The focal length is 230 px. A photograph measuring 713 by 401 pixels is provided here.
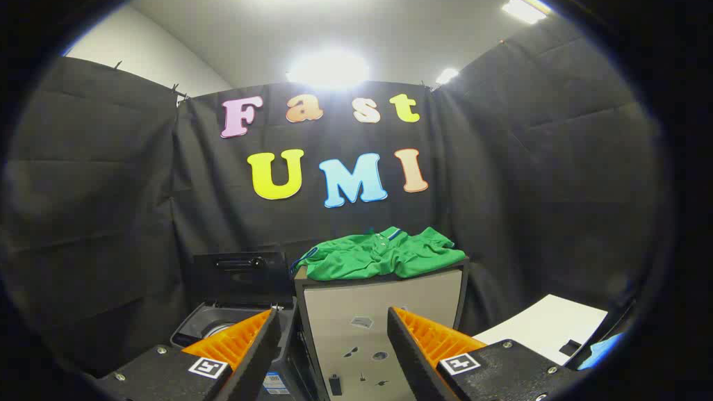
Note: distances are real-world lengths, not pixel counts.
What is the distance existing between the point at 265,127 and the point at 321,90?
0.505 m

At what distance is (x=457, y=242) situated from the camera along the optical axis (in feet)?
4.070

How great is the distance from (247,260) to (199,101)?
1.281 m

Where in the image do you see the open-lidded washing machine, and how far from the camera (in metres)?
(240,304), 0.661 metres

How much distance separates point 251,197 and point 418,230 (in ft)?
3.282

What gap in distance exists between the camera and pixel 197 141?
1.089m

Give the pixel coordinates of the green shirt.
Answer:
(381,255)

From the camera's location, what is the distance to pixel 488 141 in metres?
1.098

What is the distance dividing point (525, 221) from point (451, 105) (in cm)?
99.6

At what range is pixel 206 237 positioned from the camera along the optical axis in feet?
3.445

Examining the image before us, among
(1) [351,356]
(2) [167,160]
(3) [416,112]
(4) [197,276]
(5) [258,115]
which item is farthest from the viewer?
(3) [416,112]

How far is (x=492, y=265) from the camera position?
1.006 metres

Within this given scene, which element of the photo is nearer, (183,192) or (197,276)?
(197,276)

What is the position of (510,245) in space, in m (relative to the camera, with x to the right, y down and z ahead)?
(0.784, 0.238, 0.936)

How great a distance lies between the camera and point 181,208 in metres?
0.982

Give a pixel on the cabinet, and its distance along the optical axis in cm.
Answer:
(372, 347), 46.4 cm

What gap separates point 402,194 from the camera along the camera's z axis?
135.0 cm

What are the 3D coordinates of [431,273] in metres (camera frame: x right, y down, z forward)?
(0.163, 0.173, 0.442)

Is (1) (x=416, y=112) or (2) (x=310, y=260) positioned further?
(1) (x=416, y=112)

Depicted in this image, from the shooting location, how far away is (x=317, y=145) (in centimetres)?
134.7
